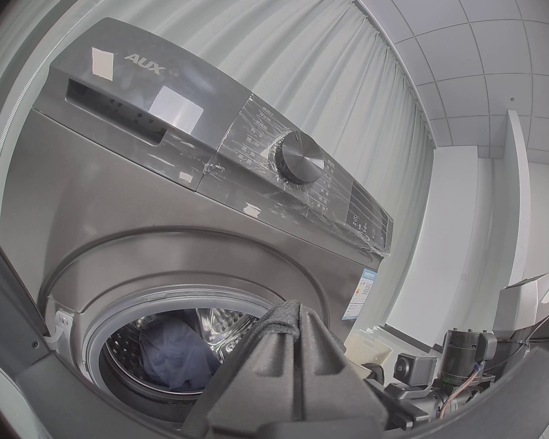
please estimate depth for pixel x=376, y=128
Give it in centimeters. 114.7 centimeters.
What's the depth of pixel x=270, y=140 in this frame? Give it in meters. 0.175 meters.
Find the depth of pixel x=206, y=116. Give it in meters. 0.139 meters.
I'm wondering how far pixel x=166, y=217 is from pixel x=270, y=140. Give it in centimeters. 12.7 centimeters.
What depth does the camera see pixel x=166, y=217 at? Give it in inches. 5.7 inches.
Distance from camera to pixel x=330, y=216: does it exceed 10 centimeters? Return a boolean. True
